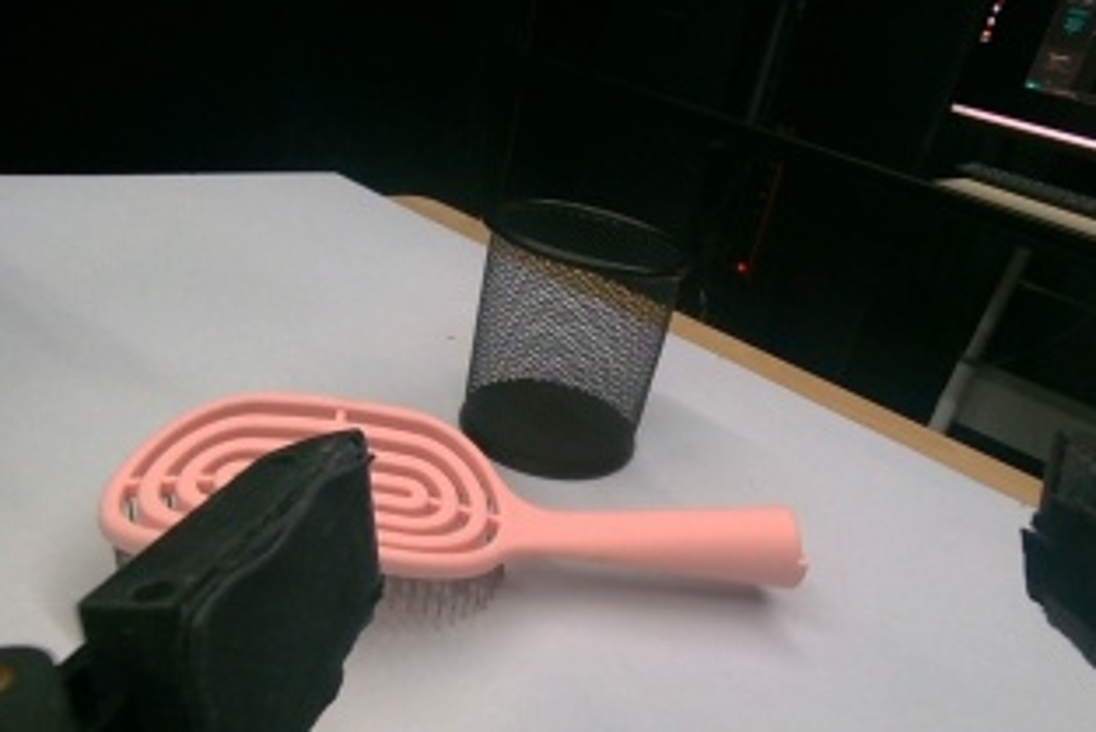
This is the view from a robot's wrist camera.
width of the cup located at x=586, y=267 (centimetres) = 7.6
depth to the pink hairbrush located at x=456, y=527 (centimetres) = 24.6
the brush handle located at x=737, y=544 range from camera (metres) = 0.262
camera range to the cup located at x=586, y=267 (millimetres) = 281
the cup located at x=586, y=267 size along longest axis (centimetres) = 12.5
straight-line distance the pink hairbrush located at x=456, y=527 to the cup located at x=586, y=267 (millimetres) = 105
